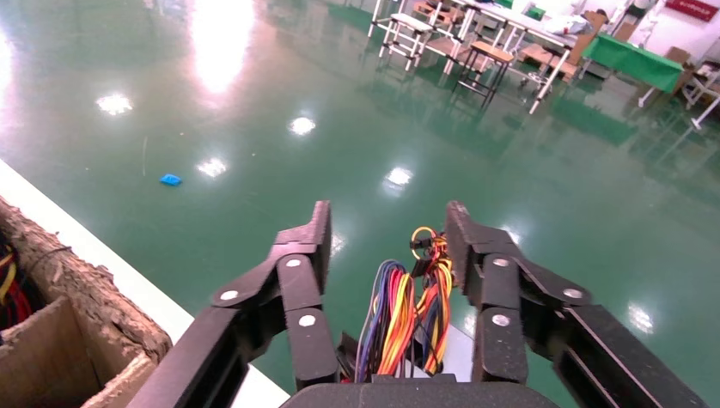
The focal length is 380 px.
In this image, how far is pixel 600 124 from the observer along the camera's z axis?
4293 mm

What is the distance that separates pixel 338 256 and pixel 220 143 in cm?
92.6

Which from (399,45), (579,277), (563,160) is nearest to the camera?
(579,277)

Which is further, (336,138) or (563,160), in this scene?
(563,160)

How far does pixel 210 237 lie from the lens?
1.52 metres

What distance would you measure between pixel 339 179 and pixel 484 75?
9.505 feet

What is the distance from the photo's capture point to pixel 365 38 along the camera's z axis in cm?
413.0

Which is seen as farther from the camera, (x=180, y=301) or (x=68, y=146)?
(x=68, y=146)

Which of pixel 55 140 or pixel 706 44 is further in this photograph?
pixel 706 44

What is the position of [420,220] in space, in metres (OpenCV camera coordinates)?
(0.326, 0.088, 2.015)

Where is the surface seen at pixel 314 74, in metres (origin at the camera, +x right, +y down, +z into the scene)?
(-0.369, -1.044, 3.026)

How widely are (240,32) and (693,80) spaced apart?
6402mm

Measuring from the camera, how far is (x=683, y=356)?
1807mm

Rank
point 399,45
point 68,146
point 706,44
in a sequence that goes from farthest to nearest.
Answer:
point 706,44 > point 399,45 > point 68,146

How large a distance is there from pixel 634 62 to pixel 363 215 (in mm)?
4986

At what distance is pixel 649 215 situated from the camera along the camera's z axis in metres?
2.92

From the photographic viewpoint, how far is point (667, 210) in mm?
3064

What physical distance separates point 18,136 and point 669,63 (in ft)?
20.93

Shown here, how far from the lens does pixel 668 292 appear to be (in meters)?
2.19

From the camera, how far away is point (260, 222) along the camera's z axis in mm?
1663

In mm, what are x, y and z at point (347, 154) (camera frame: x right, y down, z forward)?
(-75, -302, 2284)

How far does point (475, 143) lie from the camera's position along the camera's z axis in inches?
115.53

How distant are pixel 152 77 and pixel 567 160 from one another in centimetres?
325.5
